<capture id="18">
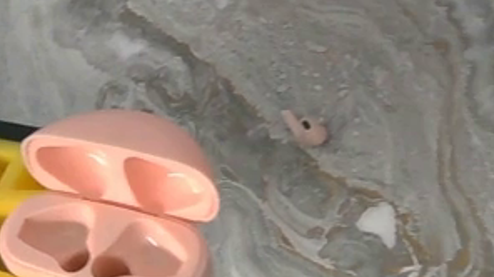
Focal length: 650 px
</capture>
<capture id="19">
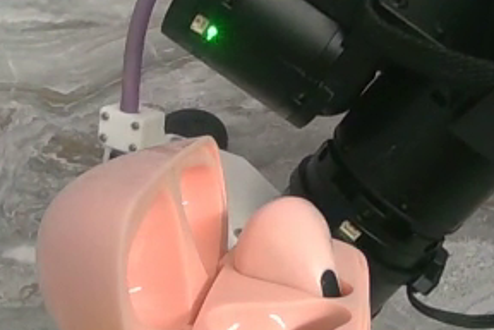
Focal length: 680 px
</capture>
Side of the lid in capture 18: left.
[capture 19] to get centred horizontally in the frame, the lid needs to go right.
